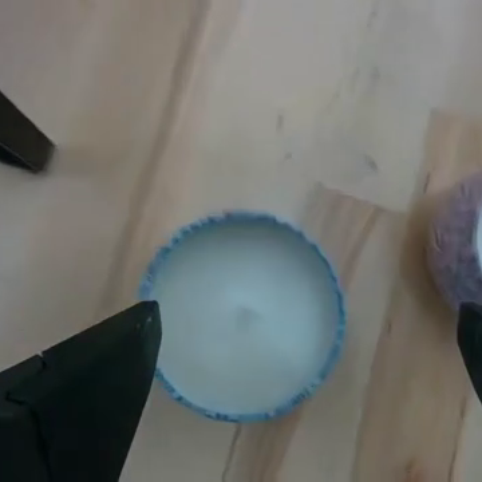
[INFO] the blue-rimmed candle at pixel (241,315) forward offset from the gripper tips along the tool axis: 15 mm
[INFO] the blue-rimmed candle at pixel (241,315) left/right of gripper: left
